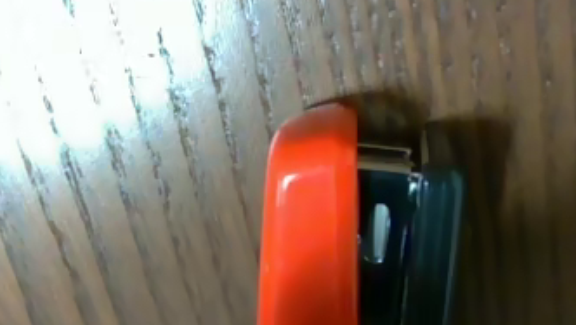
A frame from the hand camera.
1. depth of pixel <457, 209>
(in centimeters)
7 centimeters.
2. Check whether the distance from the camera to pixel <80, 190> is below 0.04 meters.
No.
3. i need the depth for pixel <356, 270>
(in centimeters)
7 centimeters.
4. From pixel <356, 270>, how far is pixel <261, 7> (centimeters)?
3 centimeters.
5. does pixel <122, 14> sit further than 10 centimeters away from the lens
No.
